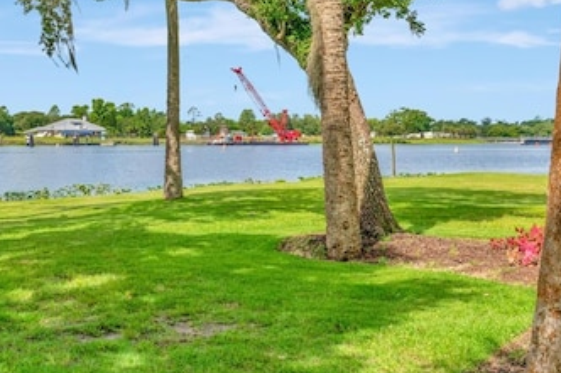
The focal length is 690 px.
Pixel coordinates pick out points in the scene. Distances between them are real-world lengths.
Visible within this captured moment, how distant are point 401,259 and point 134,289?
381 centimetres

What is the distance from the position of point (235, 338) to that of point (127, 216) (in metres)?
9.67

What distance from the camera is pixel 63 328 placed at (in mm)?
5779

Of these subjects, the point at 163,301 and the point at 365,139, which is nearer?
the point at 163,301

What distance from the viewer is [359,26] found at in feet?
38.9

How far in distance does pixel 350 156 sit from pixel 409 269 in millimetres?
1574

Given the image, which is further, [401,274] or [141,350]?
[401,274]

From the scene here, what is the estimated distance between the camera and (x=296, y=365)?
4865 mm

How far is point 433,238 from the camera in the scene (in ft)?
35.4

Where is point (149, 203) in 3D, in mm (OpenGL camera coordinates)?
(-3393, -439, -17726)

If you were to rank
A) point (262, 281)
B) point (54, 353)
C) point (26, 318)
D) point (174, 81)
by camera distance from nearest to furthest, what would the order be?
point (54, 353) → point (26, 318) → point (262, 281) → point (174, 81)

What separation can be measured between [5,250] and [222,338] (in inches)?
235

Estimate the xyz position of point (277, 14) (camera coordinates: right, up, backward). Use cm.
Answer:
(-5, 280, -1117)

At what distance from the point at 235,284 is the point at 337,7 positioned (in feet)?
12.4

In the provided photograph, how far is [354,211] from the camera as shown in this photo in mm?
9392

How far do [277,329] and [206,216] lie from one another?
8.61 m

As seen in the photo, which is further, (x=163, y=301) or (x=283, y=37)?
(x=283, y=37)

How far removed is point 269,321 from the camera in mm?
6043

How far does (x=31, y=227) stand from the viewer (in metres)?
13.6

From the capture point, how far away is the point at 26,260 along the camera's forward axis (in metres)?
9.08

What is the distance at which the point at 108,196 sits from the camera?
22228 mm

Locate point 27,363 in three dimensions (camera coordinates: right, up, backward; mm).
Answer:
(-1755, -1233, -4742)

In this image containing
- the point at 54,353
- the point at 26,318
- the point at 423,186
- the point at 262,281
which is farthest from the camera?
the point at 423,186
